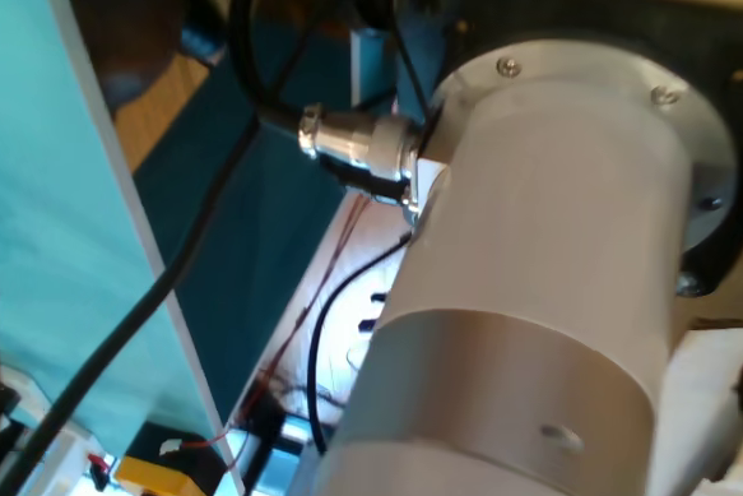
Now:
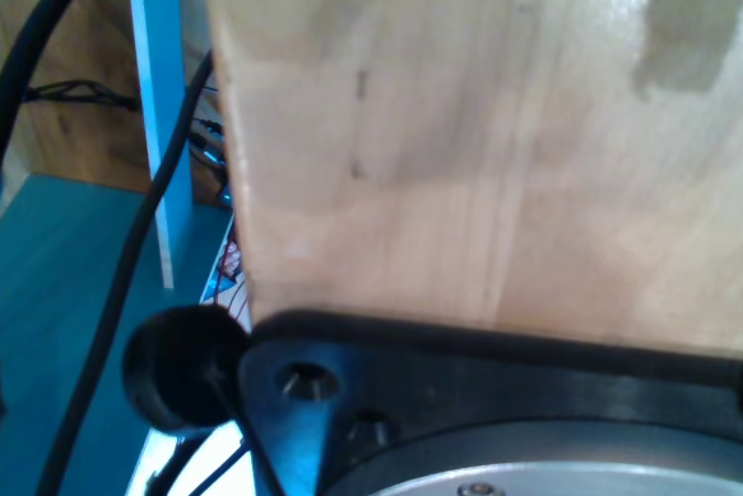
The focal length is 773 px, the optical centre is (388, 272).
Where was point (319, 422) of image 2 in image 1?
[431, 29]
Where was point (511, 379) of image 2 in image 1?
out of view
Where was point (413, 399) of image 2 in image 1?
[478, 14]
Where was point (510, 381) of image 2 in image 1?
[527, 0]
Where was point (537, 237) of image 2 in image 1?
out of view
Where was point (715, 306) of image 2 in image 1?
out of view
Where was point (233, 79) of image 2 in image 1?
out of view
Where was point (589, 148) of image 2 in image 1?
out of view
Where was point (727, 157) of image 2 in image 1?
out of view
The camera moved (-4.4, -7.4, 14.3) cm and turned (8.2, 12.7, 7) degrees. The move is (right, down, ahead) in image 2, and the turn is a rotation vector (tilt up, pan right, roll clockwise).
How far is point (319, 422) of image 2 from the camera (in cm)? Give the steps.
In image 1: (431, 29)
Lens distortion: small
Without the rotation = (431, 29) rotated by (-8.2, -12.7, -7) degrees = (237, 150)
Disparity in y = 150 - 422 = -272 px
Pixels from centre = 150 - 272 = -122 px
Depth = (focal length * move down - pixels from centre * move ahead) / disparity = (773 * (-7.4) - (-122) * 14.3) / (-272) = (-5720.2 - (-1744.6)) / (-272) = -3975.6 / (-272) = 14.6 cm
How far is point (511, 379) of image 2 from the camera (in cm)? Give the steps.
In image 1: out of view, so can't triangulate
Estimated depth ~ 13.6 cm
